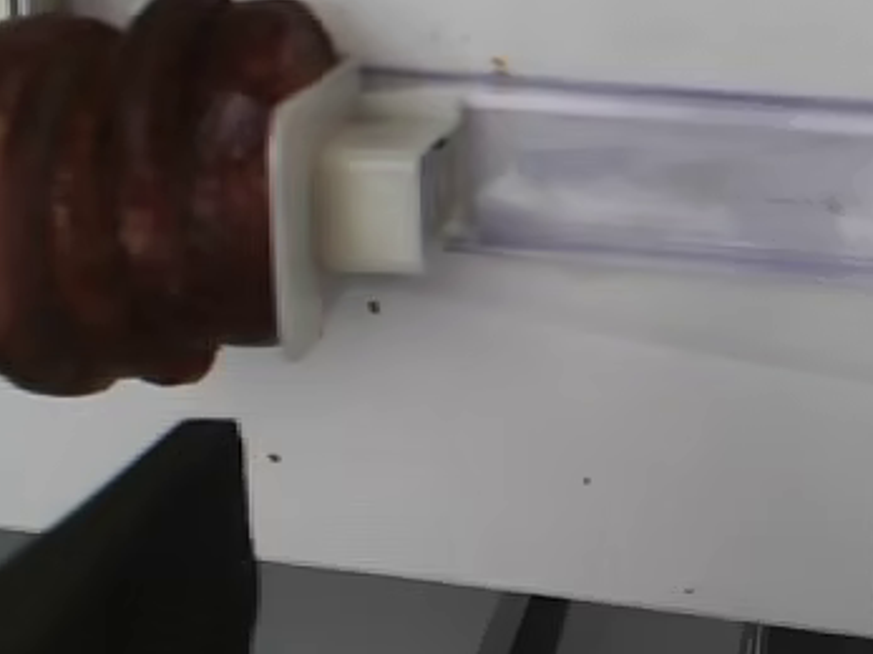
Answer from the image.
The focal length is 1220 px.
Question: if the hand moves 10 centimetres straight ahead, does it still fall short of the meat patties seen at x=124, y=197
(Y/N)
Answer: N.

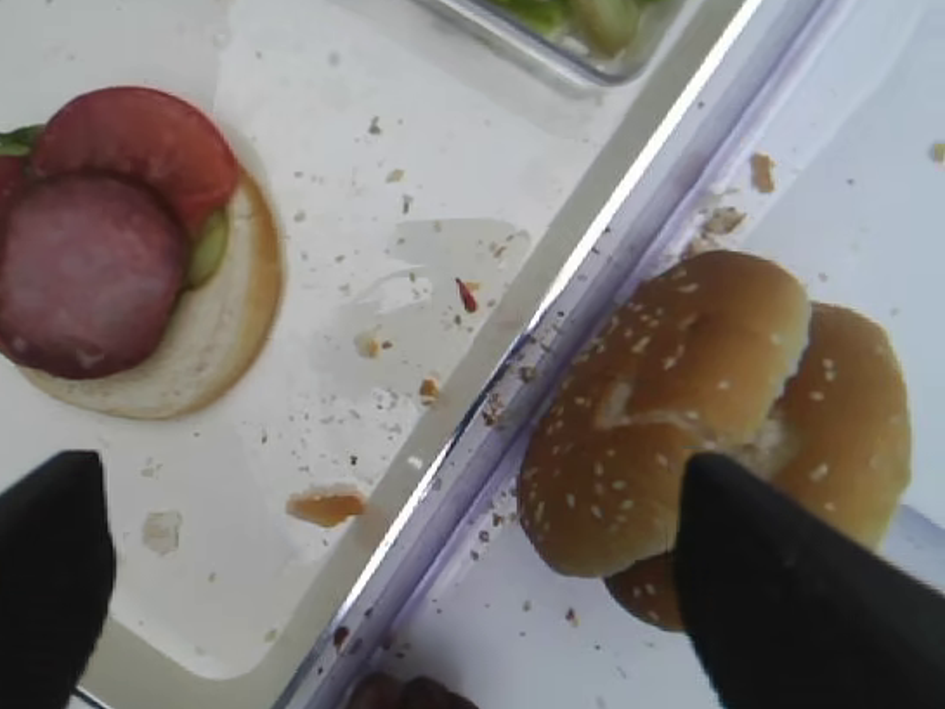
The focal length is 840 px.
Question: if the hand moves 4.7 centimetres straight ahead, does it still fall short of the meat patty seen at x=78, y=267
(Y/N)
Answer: Y.

